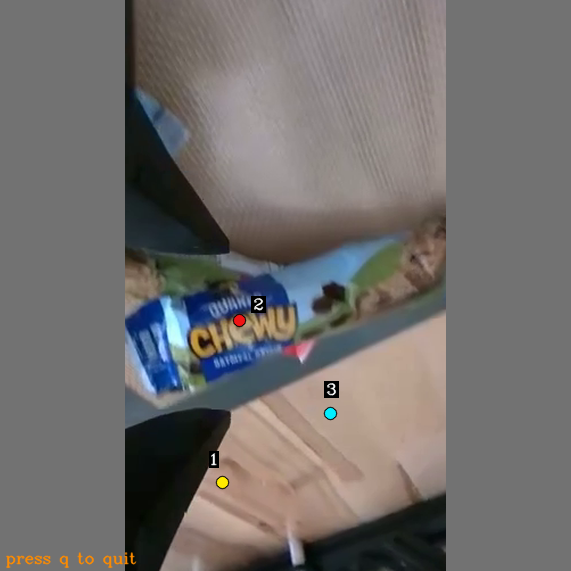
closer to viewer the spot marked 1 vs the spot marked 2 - the spot marked 2
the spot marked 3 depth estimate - 22.0 cm
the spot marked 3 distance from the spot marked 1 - 9.6 cm
